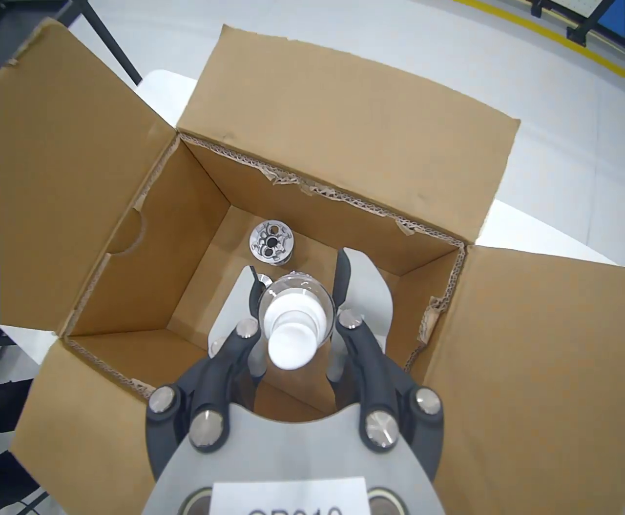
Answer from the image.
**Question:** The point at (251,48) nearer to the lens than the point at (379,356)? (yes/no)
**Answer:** No.

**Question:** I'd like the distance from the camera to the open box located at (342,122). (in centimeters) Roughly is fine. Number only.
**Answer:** 21

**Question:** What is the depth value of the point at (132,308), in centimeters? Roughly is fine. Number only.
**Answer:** 27

